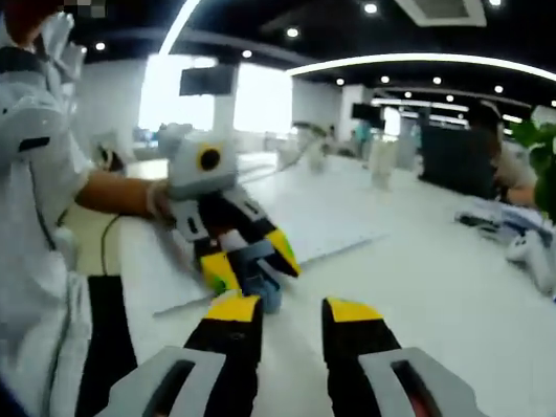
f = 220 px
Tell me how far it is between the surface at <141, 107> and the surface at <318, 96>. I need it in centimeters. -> Roughly 463.9 centimeters.
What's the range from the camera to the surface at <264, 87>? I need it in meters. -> Maybe 4.847 meters.
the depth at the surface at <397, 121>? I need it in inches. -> The depth is 189.3 inches.
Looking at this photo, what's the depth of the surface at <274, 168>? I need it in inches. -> Approximately 31.5 inches.
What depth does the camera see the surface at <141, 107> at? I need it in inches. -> Somewhere near 136.9 inches.
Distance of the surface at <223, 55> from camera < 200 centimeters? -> No.
